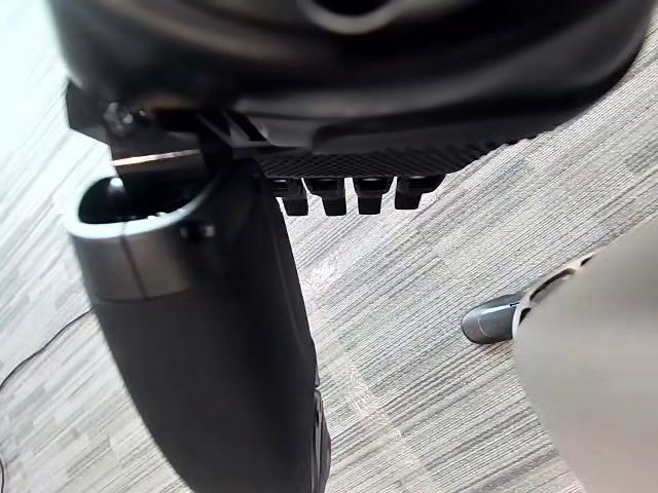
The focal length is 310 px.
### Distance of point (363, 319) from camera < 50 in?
yes

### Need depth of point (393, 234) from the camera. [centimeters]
58.1 cm

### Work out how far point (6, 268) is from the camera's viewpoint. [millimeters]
1002 mm

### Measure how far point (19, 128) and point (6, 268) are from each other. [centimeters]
49.5 cm

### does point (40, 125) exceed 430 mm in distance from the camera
yes

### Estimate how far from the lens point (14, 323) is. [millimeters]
959 mm

